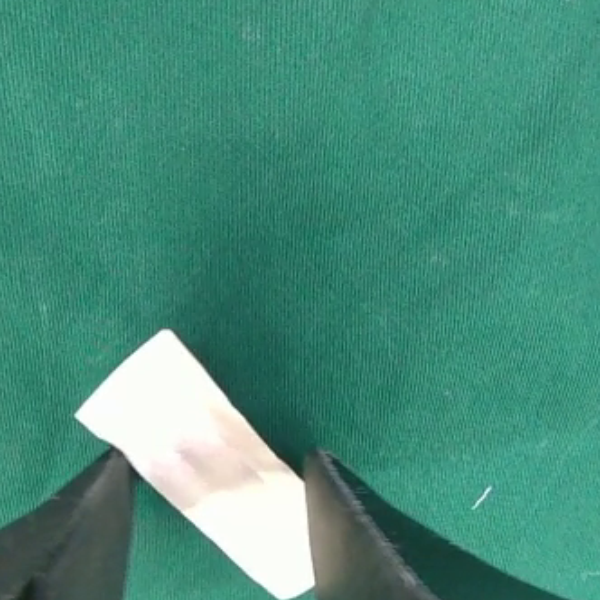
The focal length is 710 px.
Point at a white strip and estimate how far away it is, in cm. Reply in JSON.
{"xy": [159, 407], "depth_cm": 14.5}
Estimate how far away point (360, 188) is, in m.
0.129
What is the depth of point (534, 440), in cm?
15.8
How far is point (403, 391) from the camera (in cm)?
14.9
